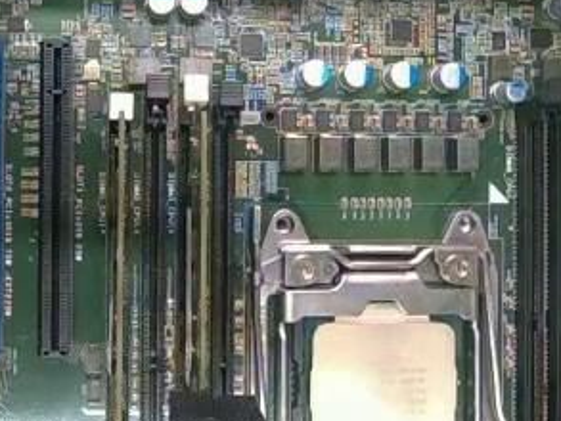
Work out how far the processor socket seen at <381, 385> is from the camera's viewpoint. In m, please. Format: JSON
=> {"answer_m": 0.234}
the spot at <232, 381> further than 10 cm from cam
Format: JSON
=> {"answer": true}
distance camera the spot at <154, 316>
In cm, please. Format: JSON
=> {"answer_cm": 22.4}
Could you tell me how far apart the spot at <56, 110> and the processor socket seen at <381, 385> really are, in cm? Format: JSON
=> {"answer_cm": 12.4}
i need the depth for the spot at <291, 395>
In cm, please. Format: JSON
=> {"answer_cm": 23.2}
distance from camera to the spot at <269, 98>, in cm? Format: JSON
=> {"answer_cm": 22.8}
